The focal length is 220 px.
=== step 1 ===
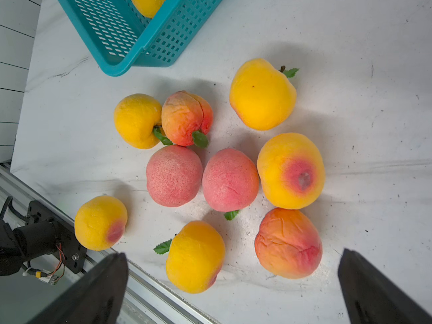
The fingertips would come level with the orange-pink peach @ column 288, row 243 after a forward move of 0.098 m.
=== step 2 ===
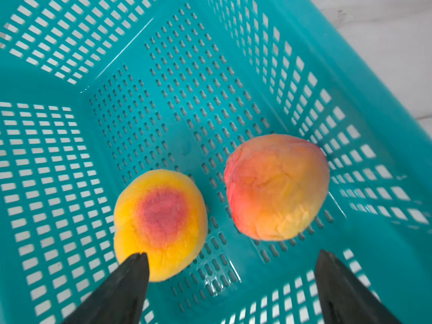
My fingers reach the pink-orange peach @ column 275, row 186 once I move 0.025 m right, 0.007 m up and 0.042 m forward.
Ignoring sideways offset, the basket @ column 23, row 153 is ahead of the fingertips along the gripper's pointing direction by 0.119 m.
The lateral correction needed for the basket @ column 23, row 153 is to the left.
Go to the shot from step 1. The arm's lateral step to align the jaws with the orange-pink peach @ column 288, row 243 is 0.057 m right.
